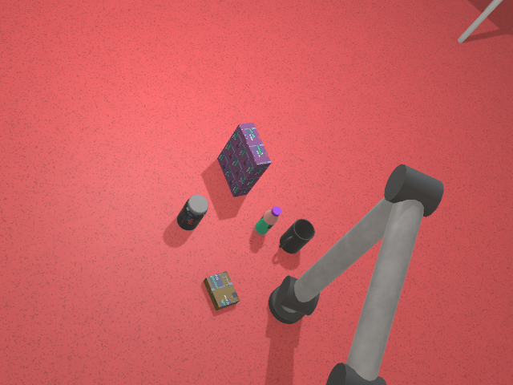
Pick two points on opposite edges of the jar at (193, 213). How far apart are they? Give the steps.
Physical span ≈ 6.5 cm
Edge pixels: (183, 206), (201, 218)
Apparent span = √((201 − 183)² + (218 − 206)²) = 22 px
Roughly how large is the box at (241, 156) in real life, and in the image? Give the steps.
Physical span ≈ 17.6 cm
Edge pixels: (232, 134), (254, 184)
Apparent span = √((254 − 232)² + (184 − 134)²) = 55 px
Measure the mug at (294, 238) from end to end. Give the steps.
Physical span ≈ 12.0 cm
Edge pixels: (284, 249), (310, 223)
Apparent span = √((310 − 284)² + (249 − 223)²) = 37 px
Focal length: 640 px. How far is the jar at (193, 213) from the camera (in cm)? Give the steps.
Depth = focal length × physical span / apparent span = 640 × 6.5 / 22 = 189.1 cm
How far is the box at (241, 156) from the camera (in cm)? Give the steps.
Depth = focal length × physical span / apparent span = 640 × 17.6 / 55 = 204.8 cm
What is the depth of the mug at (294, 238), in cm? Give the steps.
Depth = focal length × physical span / apparent span = 640 × 12.0 / 37 = 207.6 cm
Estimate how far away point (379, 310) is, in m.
1.373
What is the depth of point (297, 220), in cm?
204.9
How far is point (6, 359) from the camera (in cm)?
160.8
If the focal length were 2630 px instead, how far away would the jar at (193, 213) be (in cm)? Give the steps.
Depth = focal length × physical span / apparent span = 2630 × 6.5 / 22 = 777.0 cm
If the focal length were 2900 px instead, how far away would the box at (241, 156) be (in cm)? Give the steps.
Depth = focal length × physical span / apparent span = 2900 × 17.6 / 55 = 928.0 cm
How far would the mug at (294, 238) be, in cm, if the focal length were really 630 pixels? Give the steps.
Depth = focal length × physical span / apparent span = 630 × 12.0 / 37 = 204.3 cm
